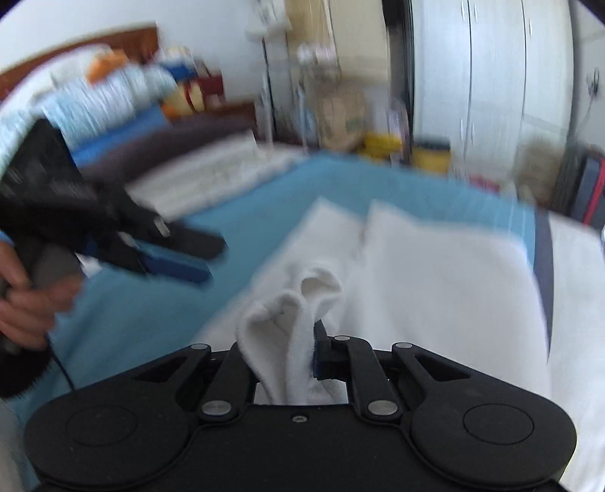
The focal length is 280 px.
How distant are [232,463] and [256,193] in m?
0.48

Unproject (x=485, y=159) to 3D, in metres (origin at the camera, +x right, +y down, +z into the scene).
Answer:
(1.155, -0.634, 1.371)

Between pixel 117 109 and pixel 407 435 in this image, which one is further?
pixel 117 109

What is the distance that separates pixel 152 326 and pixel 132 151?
30.7 cm

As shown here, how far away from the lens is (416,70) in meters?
1.26

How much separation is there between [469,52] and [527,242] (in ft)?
4.98

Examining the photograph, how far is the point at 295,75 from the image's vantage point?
69.80 inches

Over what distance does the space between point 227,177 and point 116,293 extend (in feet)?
1.09

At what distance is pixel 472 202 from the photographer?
15.20 inches

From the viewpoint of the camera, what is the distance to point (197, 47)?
1168 millimetres

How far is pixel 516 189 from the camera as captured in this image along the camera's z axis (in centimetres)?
128.2

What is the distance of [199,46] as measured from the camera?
117.3cm

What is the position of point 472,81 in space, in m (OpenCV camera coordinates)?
(0.996, -1.037, 1.132)

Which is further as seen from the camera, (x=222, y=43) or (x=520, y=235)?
(x=222, y=43)

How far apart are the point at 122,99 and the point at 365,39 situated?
1588mm

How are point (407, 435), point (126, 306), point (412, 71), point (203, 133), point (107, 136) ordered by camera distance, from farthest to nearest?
1. point (412, 71)
2. point (107, 136)
3. point (203, 133)
4. point (126, 306)
5. point (407, 435)

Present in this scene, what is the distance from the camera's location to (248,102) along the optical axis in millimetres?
1210

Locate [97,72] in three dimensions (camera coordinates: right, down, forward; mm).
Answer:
(-536, -505, 470)

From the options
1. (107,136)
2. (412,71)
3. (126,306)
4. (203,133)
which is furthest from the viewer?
(412,71)

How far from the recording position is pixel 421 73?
1.26 metres

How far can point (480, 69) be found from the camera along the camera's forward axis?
3.468ft

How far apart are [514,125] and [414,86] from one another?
2.162 ft

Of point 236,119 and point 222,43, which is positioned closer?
point 236,119
